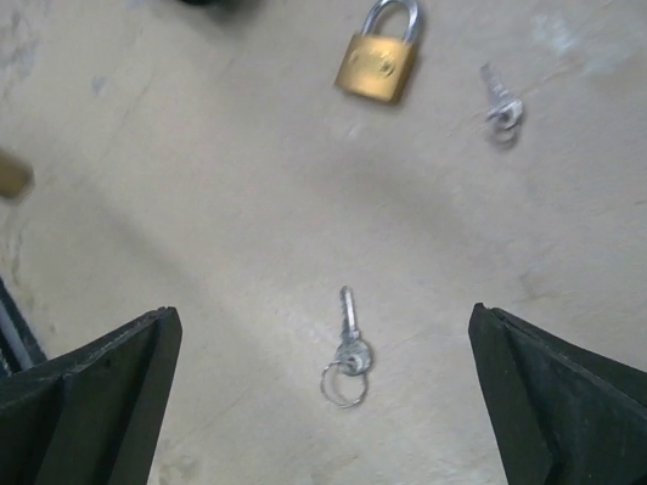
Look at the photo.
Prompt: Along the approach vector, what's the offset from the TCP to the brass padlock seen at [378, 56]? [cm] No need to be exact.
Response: 17 centimetres

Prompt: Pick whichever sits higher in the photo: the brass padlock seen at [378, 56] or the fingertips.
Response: the brass padlock seen at [378, 56]

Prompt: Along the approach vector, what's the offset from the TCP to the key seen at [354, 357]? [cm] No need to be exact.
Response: 6 centimetres

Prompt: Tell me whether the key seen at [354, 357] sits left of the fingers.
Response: no

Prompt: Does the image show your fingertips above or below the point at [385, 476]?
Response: above

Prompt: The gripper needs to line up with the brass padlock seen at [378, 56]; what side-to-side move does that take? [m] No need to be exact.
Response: 0.03 metres to the right

